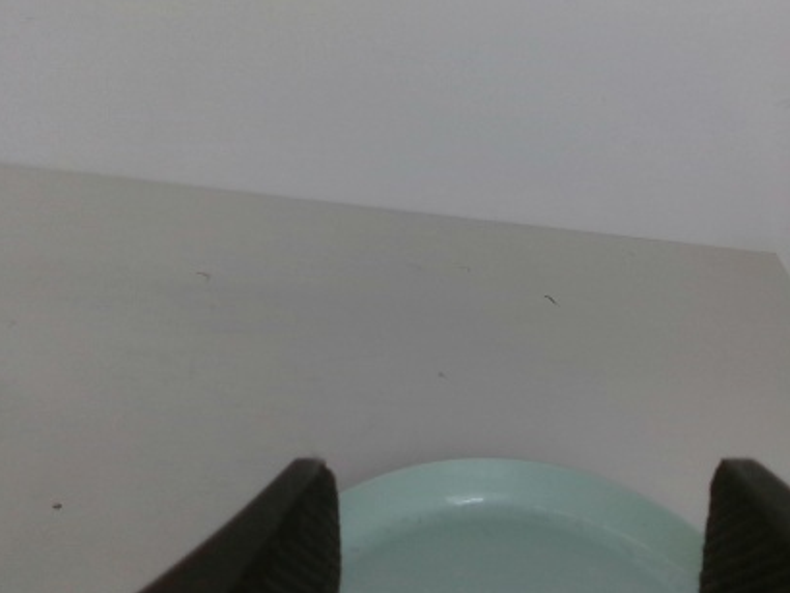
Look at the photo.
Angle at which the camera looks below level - 29 degrees
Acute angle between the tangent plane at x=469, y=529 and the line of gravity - 87 degrees
